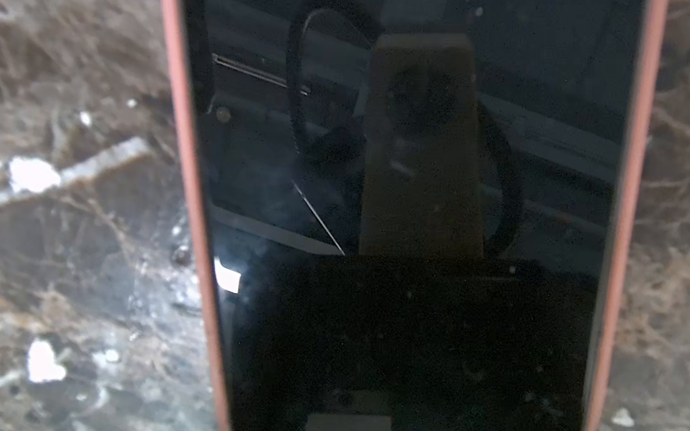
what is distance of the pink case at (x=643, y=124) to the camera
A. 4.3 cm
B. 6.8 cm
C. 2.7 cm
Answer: B.
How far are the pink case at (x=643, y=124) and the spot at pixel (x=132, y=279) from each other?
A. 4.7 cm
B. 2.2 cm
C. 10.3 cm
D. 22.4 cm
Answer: C.
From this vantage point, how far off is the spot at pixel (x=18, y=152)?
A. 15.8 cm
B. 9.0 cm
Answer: B.
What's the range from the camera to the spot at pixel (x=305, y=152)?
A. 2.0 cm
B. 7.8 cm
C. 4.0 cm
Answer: B.
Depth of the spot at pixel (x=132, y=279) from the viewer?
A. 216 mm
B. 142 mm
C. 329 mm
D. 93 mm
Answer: D.
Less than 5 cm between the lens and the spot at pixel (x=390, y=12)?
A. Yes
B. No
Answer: B.
